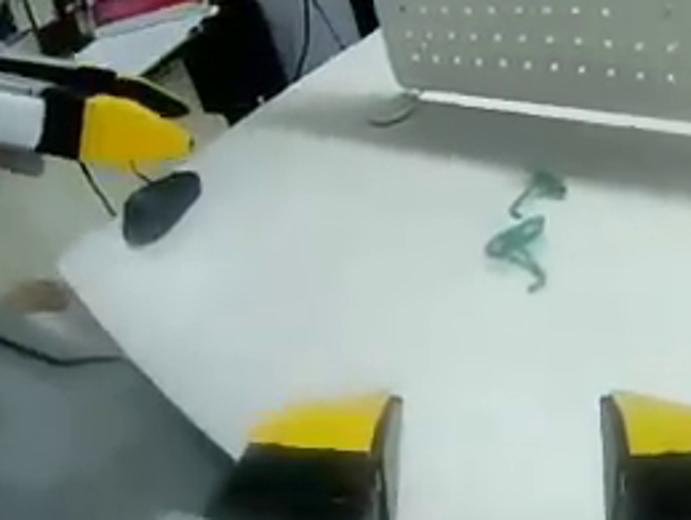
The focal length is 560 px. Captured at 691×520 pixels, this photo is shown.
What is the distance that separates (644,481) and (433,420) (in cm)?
22.0

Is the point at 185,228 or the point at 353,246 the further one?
the point at 185,228

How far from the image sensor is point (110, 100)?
0.232 metres

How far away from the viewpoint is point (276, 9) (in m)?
2.530

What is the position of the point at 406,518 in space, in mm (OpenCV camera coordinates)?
(22, 127, 255)

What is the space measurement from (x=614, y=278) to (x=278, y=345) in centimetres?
21.7

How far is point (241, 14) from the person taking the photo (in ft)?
8.510

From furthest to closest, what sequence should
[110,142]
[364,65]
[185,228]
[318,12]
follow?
1. [318,12]
2. [364,65]
3. [185,228]
4. [110,142]

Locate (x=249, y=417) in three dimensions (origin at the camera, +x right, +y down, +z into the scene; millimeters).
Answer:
(-62, 97, 337)

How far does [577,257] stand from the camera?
33.4cm

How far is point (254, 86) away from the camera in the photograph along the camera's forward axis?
2.774 metres

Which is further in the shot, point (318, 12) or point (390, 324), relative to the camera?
point (318, 12)

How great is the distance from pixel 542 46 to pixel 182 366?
37.7cm

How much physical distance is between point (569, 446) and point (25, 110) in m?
0.287

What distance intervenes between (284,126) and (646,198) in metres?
0.412

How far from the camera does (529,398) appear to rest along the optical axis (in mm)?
277

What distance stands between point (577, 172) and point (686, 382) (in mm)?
203

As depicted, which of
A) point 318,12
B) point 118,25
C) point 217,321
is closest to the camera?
point 217,321

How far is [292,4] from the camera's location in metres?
2.450

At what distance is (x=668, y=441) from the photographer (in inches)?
3.38

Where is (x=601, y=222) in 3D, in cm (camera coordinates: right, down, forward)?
(16.9, -2.1, 34.7)

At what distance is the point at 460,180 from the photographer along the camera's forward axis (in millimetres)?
441
